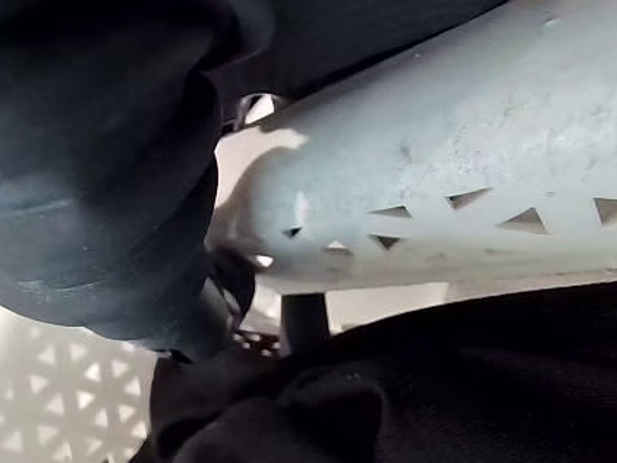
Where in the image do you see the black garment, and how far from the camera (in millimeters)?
(456, 462), 76 millimeters

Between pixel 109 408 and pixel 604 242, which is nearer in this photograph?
pixel 604 242

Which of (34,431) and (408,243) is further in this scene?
(34,431)

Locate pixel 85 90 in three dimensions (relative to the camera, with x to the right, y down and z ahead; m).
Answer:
(-0.022, -0.014, 0.044)

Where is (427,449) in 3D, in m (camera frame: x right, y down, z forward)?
(0.021, 0.039, 0.078)

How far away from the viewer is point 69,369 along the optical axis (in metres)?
0.166

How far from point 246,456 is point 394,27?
82 millimetres

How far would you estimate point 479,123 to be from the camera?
0.063m

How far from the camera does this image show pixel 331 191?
0.268 ft

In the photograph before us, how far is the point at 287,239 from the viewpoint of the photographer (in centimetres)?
9.2

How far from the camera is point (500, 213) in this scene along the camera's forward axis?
6.8cm

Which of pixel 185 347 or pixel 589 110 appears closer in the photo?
pixel 589 110

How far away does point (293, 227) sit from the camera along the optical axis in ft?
0.292

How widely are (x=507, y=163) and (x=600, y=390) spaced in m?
0.051

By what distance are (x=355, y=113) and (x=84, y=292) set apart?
5.1 centimetres

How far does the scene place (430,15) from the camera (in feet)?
0.220

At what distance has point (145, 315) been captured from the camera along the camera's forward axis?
0.240 ft
